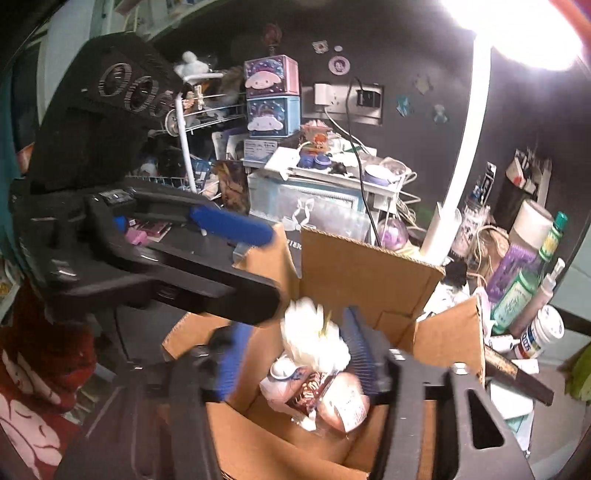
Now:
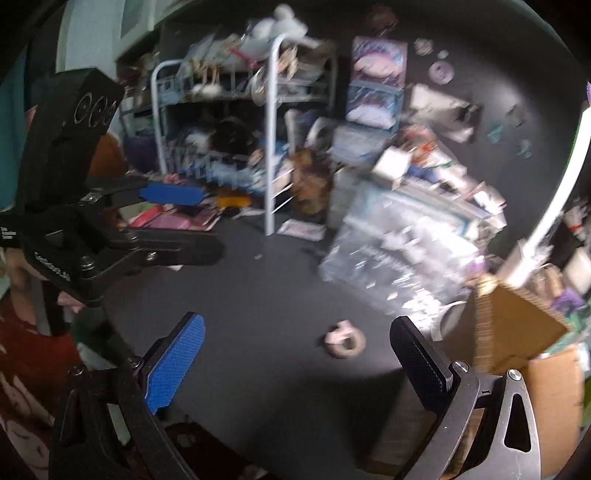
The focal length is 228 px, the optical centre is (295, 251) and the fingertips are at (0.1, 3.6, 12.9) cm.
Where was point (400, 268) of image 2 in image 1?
[298, 247]
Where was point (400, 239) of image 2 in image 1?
[295, 220]
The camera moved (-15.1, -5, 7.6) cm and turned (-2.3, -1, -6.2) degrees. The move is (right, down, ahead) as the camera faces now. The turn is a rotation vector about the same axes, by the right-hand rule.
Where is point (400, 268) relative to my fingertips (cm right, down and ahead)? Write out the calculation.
Same point in image 1: (298, 247)
Lens distortion: too large to triangulate
Depth by eye ≈ 33.0 cm
Right of the camera ≈ 16.5 cm
Down from the camera ≈ 2.7 cm
From the fingertips = (right, down, depth) − fingertips = (16.5, 2.7, 33.0) − (0.1, 3.6, 12.9) = (16.4, -0.9, 20.1) cm
Is that point where the fingertips would close? no
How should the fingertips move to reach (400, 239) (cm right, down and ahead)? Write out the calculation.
Same point in image 1: (295, 220)
Lens distortion: too large to triangulate
Depth by eye ≈ 32.9 cm
Right of the camera ≈ 16.6 cm
Down from the camera ≈ -2.0 cm
From the fingertips = (right, down, depth) − fingertips = (16.6, -2.0, 32.9) − (0.1, 3.6, 12.9) = (16.5, -5.6, 20.0) cm
Is that point where the fingertips would close? no
